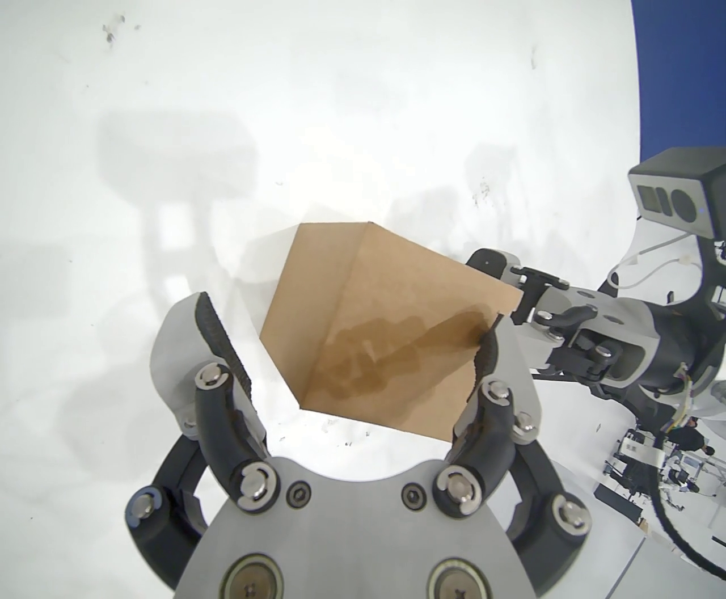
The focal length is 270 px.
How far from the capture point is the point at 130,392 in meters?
0.146

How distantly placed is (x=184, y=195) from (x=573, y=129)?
0.406 m

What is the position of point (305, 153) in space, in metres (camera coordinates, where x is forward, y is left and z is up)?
(0.161, 0.029, 0.092)

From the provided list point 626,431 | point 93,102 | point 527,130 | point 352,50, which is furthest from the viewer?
point 626,431

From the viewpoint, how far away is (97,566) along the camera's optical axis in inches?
6.18

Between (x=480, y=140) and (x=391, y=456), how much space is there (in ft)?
1.020

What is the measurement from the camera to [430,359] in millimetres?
123

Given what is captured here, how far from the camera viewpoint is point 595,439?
3831 millimetres

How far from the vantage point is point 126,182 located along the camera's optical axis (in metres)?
0.123

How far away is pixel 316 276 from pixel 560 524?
11.5 cm

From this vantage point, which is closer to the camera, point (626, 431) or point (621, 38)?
point (621, 38)

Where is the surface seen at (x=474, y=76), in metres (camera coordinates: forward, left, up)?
(0.208, -0.098, 0.186)

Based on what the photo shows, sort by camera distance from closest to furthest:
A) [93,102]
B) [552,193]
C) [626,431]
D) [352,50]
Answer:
[93,102] < [352,50] < [552,193] < [626,431]

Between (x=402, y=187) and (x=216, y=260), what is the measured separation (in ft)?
0.458

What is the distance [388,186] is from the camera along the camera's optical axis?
196mm

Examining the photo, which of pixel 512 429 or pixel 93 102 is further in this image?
pixel 93 102

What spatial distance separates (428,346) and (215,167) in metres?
0.141

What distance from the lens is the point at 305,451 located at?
22.1cm

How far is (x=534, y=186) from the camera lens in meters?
0.284

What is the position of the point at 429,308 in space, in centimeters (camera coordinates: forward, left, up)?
(11.7, -3.3, -0.1)

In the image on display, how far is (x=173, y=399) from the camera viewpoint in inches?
3.32

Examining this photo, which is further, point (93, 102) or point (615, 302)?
point (615, 302)

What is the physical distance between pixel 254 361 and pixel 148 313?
0.067 meters
